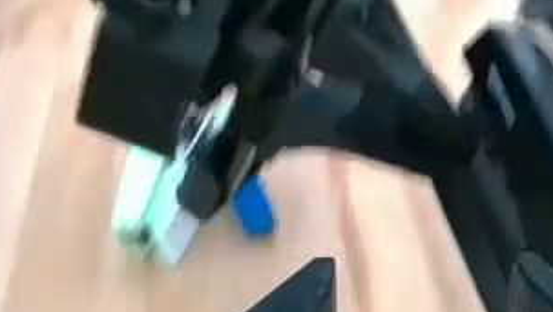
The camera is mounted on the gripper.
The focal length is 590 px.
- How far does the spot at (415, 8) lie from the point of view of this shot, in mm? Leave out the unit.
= 553
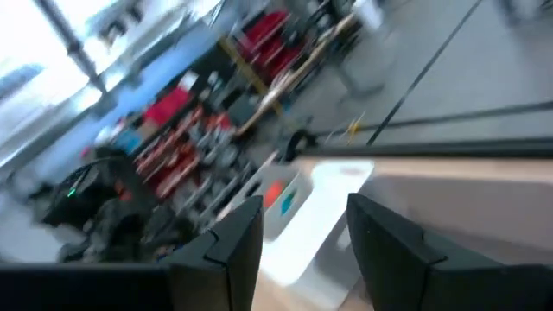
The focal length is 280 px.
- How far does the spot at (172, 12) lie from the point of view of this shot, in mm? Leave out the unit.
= 3732
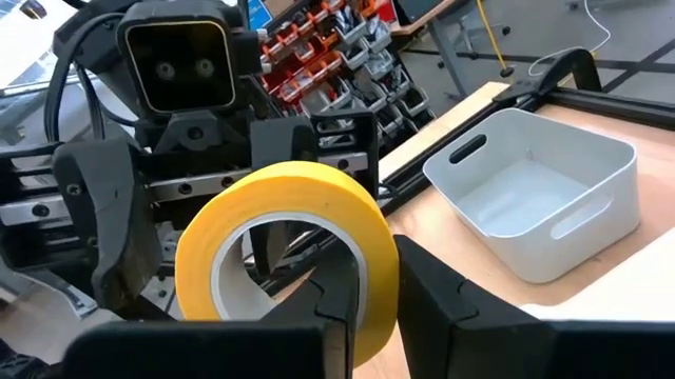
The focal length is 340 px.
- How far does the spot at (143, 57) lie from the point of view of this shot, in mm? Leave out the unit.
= 155
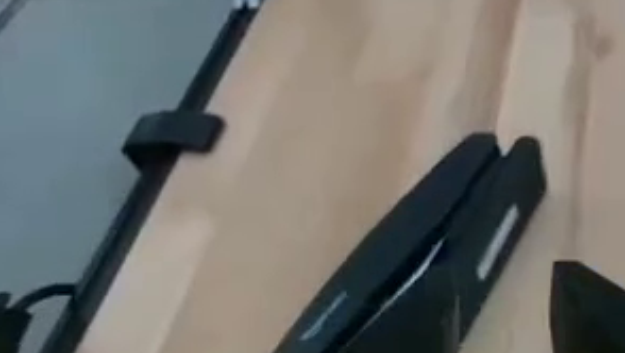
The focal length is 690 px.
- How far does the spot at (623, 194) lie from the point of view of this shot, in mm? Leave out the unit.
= 311
